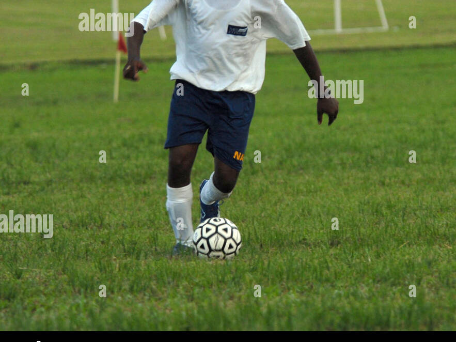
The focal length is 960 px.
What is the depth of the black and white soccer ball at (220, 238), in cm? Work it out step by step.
Endpoints: (192, 238), (241, 238)
Physical size ≈ 29.8 cm
Size in the image = 241 - 192 = 49 px
Distance from the camera = focal length * physical size / size in the image = 960 * 29.8 / 49 = 583.8 cm
